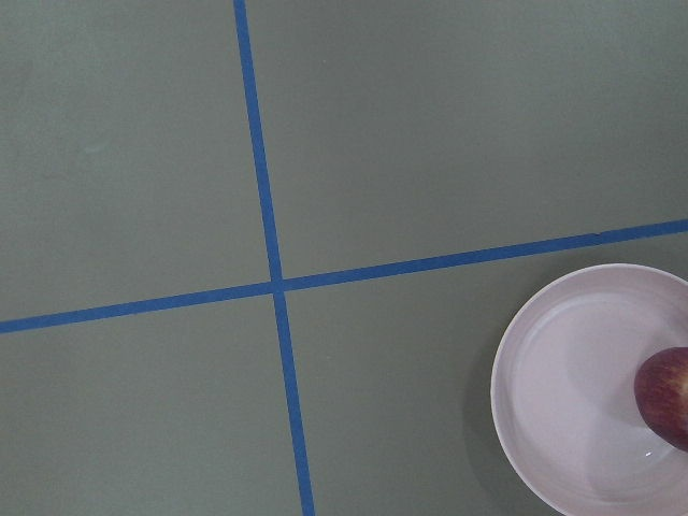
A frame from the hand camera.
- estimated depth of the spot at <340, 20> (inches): 17.0
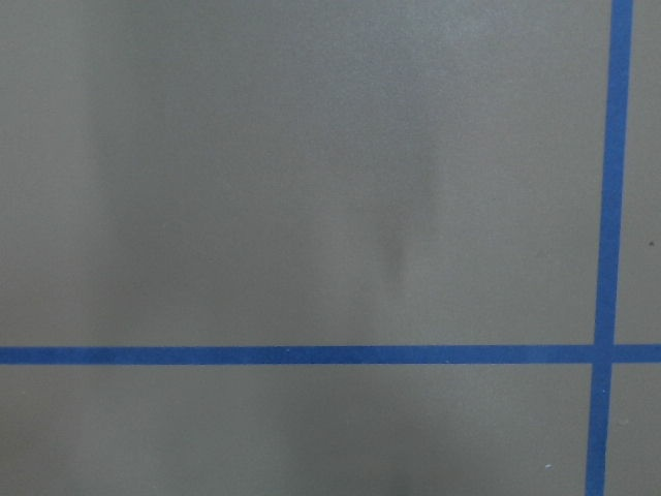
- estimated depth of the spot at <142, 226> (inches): 9.8
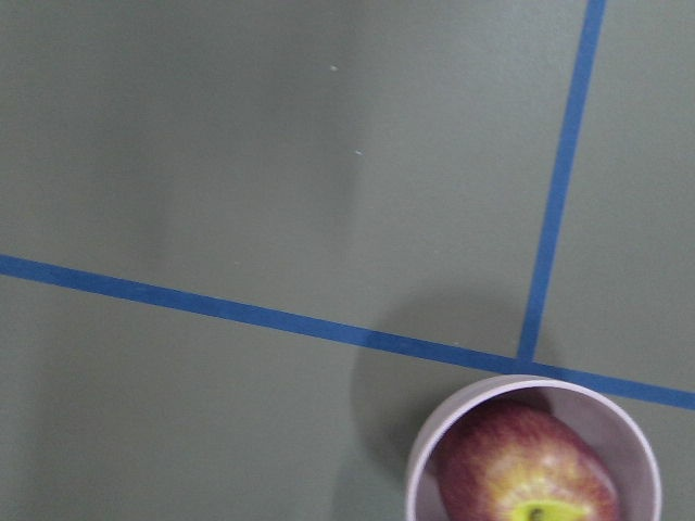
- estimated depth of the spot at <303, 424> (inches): 10.9
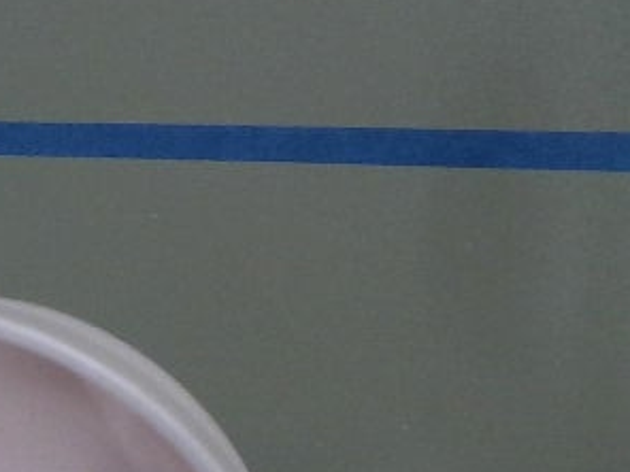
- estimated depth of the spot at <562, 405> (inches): 10.6
